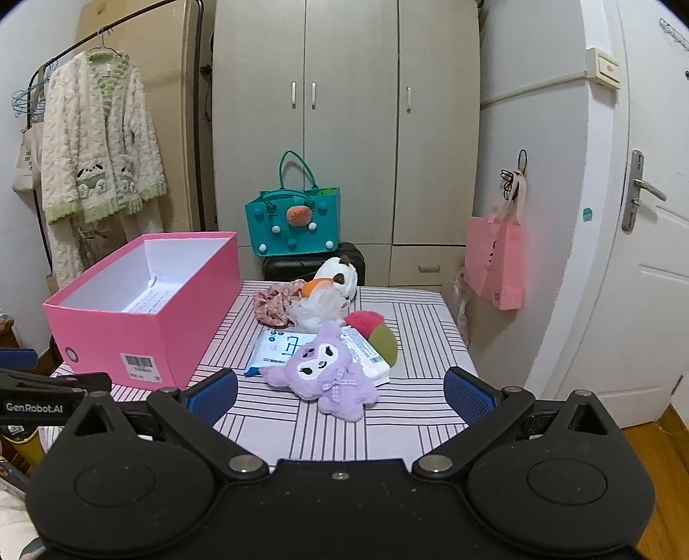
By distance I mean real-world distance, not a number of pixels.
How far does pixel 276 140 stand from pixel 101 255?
41.40 inches

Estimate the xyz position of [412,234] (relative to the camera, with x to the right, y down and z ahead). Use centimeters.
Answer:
(30.7, -26.4, 129.3)

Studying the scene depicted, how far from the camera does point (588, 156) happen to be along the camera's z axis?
1.754ft

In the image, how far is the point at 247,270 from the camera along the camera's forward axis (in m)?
1.302

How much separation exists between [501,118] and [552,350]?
2.799 feet

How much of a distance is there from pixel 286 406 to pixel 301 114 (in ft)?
3.512

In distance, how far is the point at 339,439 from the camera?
0.295m

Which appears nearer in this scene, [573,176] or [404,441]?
[404,441]

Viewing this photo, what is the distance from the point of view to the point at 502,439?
65 millimetres

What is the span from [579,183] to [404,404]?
27.29 inches

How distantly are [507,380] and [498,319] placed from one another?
0.721 feet

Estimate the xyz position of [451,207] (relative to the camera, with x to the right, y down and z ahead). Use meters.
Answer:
(0.467, -0.378, 1.245)

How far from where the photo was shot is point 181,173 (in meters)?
1.195

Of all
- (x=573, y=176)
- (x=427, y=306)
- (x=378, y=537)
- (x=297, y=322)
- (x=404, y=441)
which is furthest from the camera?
(x=573, y=176)

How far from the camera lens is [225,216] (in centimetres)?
118.9

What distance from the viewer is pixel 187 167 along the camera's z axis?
3.910 feet

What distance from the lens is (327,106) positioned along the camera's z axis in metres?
1.037

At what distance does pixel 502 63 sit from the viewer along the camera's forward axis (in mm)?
860

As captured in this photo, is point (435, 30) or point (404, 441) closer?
point (404, 441)

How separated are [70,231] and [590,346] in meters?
1.731

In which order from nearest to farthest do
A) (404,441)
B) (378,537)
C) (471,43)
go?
(378,537)
(404,441)
(471,43)

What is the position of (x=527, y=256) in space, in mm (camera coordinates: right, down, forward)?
(575, -127, 855)
